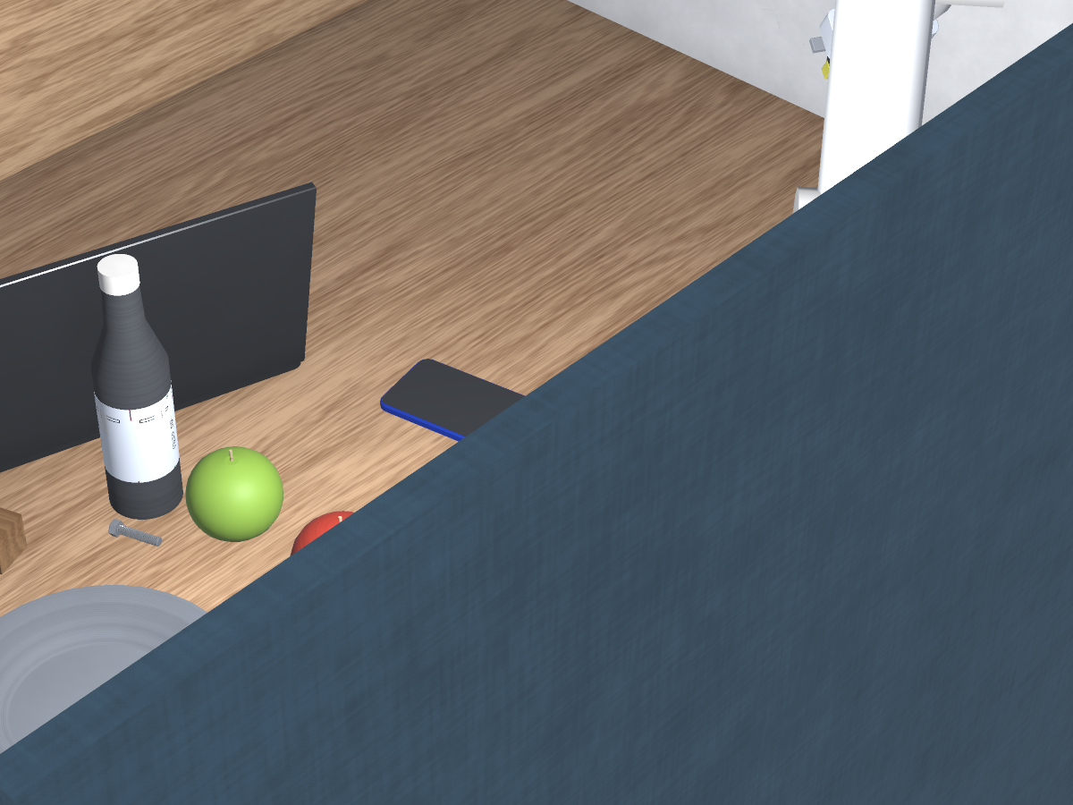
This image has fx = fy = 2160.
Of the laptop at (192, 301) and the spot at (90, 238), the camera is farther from the spot at (90, 238).
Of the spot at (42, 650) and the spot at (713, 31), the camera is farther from the spot at (713, 31).
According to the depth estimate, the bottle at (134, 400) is 1.7 metres from the camera.
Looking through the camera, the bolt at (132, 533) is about 1.7 metres away.
